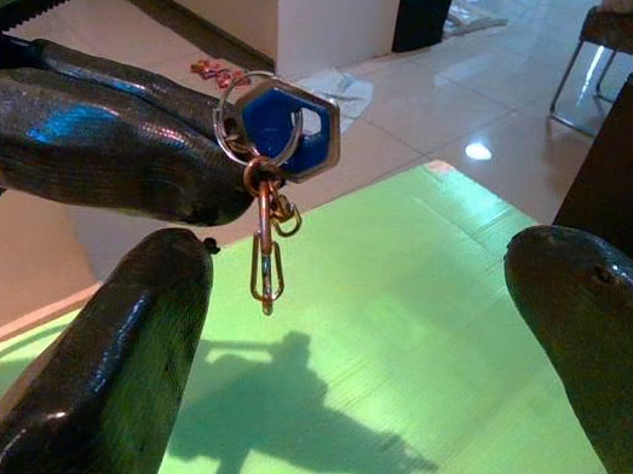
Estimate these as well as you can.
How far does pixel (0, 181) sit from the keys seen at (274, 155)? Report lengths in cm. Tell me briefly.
Close to 6.5cm.
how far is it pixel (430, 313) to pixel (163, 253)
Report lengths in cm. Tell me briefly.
32.4cm or so.
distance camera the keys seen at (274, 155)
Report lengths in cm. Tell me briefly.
It's roughly 10.6cm from the lens.
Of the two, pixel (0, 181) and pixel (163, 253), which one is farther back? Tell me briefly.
Pixel (0, 181).
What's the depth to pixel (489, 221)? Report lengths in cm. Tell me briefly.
Pixel (489, 221) sits about 47.3cm away.
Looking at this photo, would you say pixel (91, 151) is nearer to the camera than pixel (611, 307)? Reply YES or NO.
NO.
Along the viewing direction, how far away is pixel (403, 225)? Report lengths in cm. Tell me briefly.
Depth: 45.9cm.
